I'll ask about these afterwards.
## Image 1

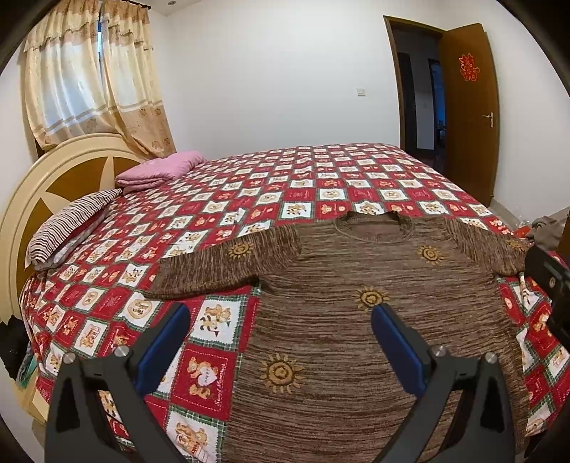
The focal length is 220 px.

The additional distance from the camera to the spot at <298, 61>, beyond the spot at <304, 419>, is 56.3 inches.
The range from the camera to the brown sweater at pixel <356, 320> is 10.4 inches.
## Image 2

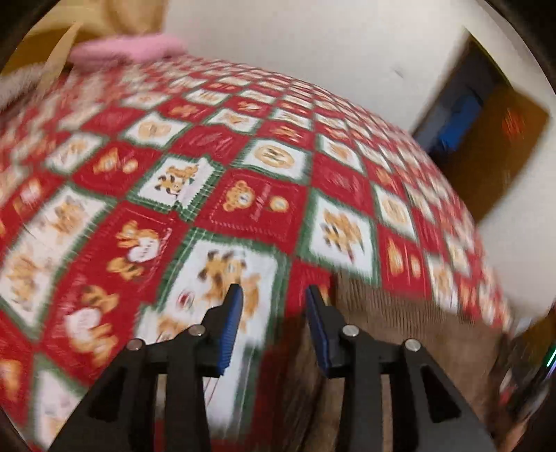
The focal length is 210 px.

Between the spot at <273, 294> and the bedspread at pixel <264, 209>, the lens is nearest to the spot at <273, 294>.
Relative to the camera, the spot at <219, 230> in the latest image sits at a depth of 6.8 inches.
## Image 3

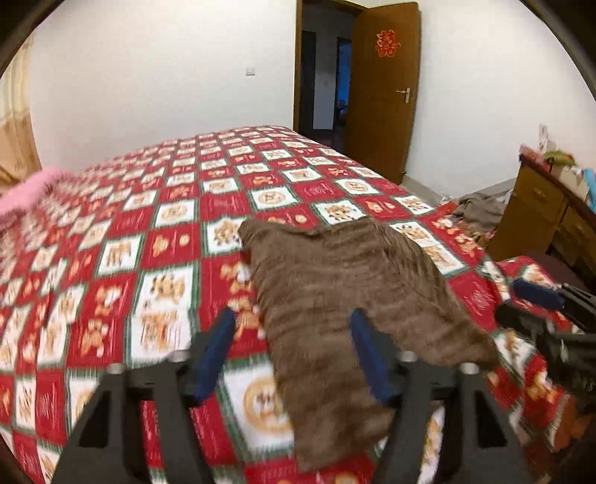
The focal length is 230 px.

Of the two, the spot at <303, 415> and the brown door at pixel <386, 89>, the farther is the brown door at pixel <386, 89>.
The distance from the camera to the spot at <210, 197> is 16.9 inches.
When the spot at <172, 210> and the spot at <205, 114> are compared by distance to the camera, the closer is the spot at <172, 210>.
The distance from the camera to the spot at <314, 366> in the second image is 4.7 inches.
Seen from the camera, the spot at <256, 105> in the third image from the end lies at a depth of 74.2 inches.
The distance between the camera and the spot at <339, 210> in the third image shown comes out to 15.5 inches.
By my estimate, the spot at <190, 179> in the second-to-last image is 8.0 inches from the camera.
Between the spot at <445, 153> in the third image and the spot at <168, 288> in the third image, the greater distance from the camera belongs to the spot at <445, 153> in the third image.
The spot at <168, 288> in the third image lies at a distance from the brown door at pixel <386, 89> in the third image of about 95.7 inches.
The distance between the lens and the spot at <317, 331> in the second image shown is 3.4 inches.
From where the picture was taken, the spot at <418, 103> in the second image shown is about 53.6 inches away.
